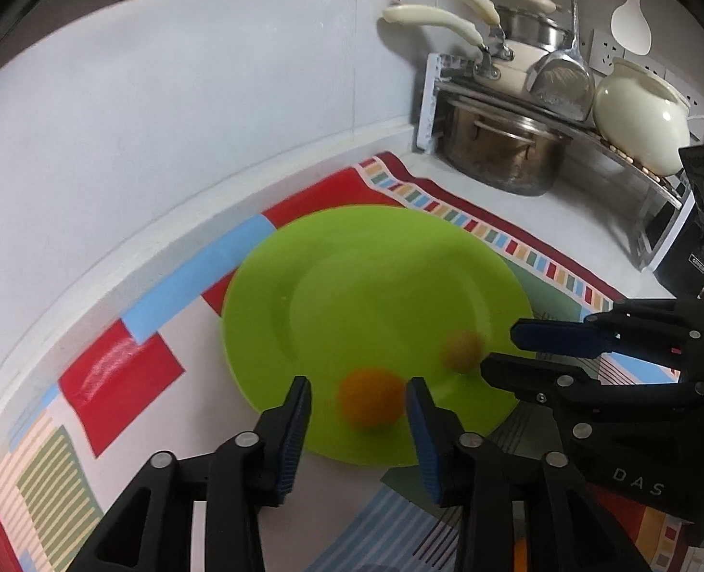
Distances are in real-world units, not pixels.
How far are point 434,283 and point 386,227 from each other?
0.225 ft

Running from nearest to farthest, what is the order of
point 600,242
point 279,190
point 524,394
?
point 524,394 → point 279,190 → point 600,242

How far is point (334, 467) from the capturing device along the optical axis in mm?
140

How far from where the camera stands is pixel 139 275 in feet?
0.626

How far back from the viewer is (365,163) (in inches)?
13.19

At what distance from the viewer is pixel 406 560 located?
3.98 inches

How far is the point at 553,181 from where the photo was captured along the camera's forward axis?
1.176ft

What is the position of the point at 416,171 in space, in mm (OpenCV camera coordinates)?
(87, -159, 377)

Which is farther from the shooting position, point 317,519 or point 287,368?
point 287,368

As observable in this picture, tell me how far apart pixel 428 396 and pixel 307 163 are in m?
0.263

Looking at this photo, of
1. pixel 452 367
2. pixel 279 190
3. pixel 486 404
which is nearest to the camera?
pixel 486 404

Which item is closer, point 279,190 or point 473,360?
point 473,360

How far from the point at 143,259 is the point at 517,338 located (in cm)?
26.6

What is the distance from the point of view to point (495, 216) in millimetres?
310

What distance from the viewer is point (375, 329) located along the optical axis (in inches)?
7.80

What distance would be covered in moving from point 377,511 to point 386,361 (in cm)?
9.3

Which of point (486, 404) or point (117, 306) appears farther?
point (117, 306)

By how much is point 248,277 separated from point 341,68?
244mm

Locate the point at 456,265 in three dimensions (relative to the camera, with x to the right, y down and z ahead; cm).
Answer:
(8.6, -1.8, 23.3)

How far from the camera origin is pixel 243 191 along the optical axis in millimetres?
247

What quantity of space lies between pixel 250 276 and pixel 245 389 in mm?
89

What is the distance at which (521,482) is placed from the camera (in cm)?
5.6

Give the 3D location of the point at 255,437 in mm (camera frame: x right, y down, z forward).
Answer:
(-27, 42, 72)
